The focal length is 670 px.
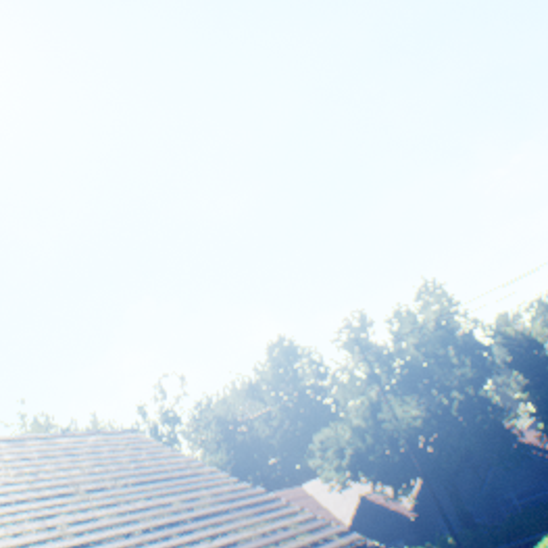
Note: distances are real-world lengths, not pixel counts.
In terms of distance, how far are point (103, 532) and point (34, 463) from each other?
3105 mm

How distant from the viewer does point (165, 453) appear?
61.6 feet

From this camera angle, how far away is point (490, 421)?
39.5m

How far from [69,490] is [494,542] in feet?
104

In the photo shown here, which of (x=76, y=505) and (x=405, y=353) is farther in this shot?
(x=405, y=353)

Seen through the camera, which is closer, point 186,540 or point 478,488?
point 186,540

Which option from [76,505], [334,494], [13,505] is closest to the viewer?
[13,505]

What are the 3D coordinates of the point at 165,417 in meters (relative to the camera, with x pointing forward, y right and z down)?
(54.91, -9.18, 10.69)

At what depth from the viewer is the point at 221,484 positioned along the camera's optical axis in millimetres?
17627

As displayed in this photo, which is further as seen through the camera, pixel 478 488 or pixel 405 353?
pixel 478 488

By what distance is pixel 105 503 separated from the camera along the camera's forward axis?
13956 mm

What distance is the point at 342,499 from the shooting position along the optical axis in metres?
57.1

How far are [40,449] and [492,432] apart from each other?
29.0 m

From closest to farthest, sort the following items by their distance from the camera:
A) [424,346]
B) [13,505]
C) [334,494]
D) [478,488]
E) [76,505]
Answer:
[13,505] < [76,505] < [424,346] < [478,488] < [334,494]

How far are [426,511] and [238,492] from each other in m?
37.4

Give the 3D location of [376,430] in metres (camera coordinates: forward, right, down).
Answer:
(43.62, 5.14, 8.40)

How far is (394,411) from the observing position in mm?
40292

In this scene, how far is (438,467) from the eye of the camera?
1643 inches

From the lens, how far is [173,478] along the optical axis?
16.9m

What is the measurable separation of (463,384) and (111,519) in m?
32.9

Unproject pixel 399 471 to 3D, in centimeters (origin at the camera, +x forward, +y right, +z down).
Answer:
(4222, 608, 1022)

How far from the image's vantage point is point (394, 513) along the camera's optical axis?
168 feet

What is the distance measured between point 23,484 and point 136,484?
112 inches
